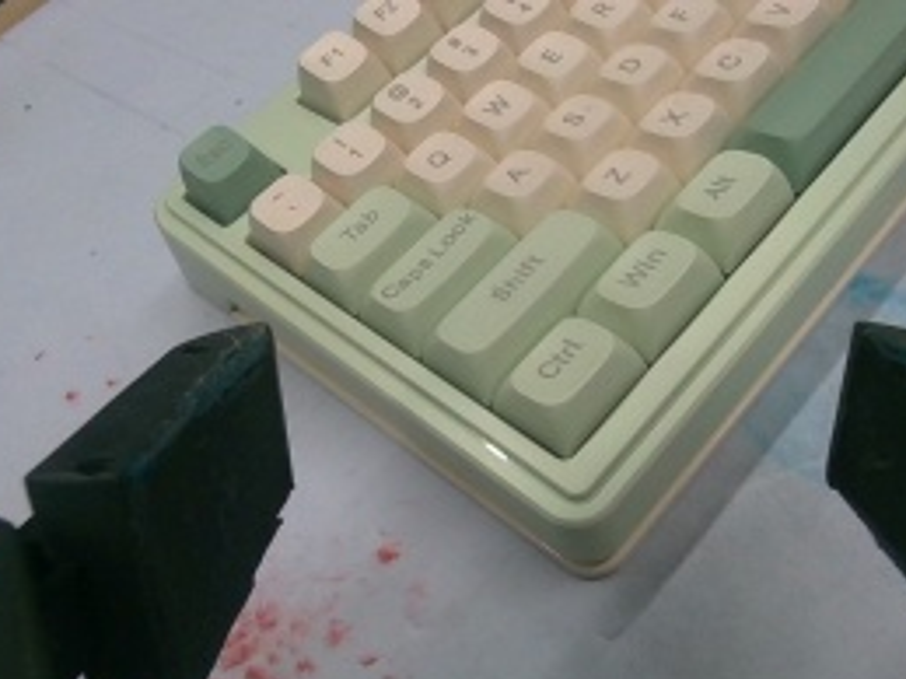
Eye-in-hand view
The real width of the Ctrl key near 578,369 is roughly 2.2 centimetres.
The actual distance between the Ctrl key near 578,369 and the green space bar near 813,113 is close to 7.1 centimetres.
